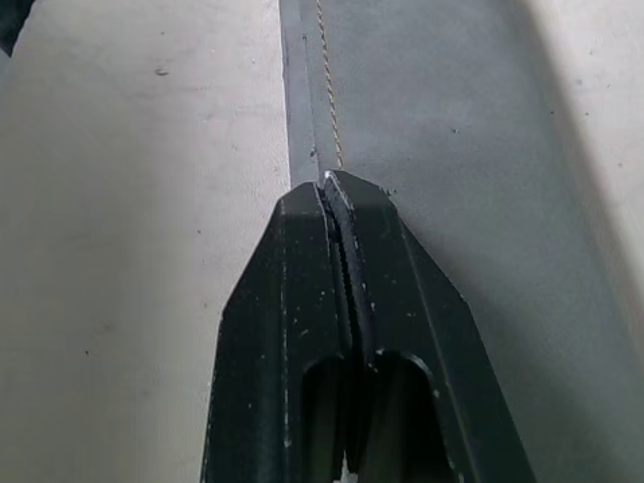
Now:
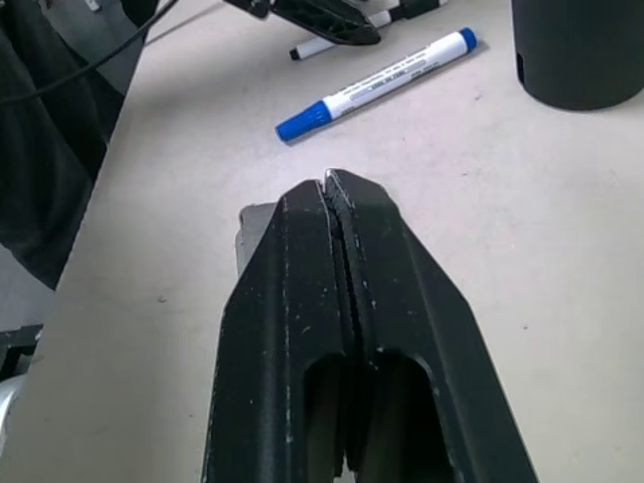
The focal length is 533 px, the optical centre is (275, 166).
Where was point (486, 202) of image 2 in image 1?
out of view
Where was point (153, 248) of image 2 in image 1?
[150, 2]
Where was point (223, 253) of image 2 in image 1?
[253, 13]
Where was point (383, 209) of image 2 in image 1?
on the gripper
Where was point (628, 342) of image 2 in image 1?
out of view
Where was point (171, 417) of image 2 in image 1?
[171, 232]
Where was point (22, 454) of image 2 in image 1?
out of view
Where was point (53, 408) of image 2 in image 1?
[7, 205]
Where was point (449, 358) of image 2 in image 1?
on the gripper
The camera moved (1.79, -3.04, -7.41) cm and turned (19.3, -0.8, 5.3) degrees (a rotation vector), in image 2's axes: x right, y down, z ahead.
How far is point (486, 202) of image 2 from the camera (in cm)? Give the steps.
Match in image 1: out of view, so can't triangulate
Depth ~ 22.6 cm
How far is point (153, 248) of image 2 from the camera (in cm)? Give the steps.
Match in image 1: (150, 2)
Lens distortion: small
Without the rotation = (150, 2) rotated by (-19.3, 0.8, -5.3) degrees = (157, 198)
Disparity in y = 198 - 248 = -50 px
Pixels from centre = 198 - 166 = 32 px
Depth = (focal length * move down - pixels from centre * move ahead) / disparity = (533 * (-3.04) - 32 * (-7.41)) / (-50) = (-1620.32 - (-237.12)) / (-50) = -1383.2 / (-50) = 27.7 cm
